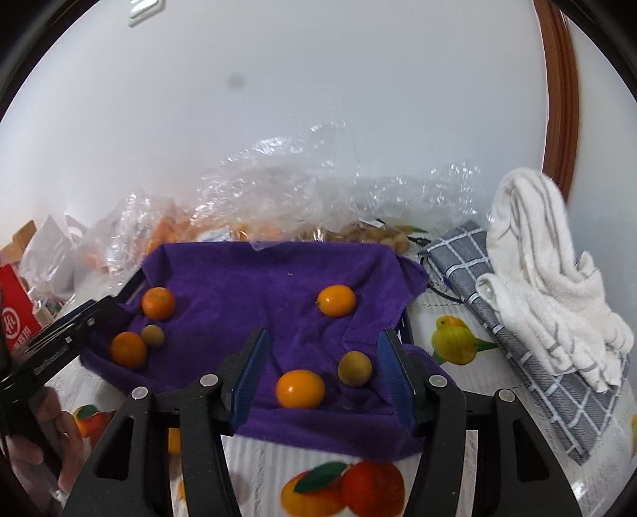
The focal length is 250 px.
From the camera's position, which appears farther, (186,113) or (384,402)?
(186,113)

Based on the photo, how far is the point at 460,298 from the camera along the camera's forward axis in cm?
25.1

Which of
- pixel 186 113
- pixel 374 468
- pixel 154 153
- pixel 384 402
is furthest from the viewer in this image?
pixel 154 153

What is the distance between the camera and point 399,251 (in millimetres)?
324

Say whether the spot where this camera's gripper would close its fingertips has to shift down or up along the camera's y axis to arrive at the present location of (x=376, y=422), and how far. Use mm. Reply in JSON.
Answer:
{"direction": "down", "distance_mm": 56}

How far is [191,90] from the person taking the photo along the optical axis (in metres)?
0.273

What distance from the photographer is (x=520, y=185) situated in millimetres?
200

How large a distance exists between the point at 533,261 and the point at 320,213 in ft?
0.840

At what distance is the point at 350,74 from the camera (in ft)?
0.900

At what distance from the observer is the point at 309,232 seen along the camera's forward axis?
0.993ft

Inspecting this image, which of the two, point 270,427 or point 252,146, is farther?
point 252,146

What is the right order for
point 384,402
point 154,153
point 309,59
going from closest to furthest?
point 384,402 < point 309,59 < point 154,153

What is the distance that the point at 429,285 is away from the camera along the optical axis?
27.8 cm

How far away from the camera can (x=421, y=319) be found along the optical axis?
0.237 metres

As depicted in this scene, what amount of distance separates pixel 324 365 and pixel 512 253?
0.252m

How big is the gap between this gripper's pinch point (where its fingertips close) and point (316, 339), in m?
0.088

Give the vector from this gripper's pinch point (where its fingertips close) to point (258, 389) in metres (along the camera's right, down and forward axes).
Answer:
(-0.053, 0.059, 0.046)

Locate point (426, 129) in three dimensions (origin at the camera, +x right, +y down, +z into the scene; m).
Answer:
(0.165, -0.226, 0.319)

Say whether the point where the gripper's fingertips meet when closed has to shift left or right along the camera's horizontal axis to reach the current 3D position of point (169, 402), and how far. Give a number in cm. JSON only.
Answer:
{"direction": "left", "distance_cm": 5.3}

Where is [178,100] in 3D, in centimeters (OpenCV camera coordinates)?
(-24.2, -28.4, 27.9)

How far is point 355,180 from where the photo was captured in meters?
0.288

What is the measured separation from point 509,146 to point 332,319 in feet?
1.468

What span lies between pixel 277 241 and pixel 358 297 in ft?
0.400

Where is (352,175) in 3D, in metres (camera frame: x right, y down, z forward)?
(0.037, -0.120, 0.293)

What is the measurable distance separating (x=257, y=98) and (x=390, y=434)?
0.425 meters

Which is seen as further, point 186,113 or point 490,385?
point 186,113

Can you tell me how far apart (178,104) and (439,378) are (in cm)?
47.3
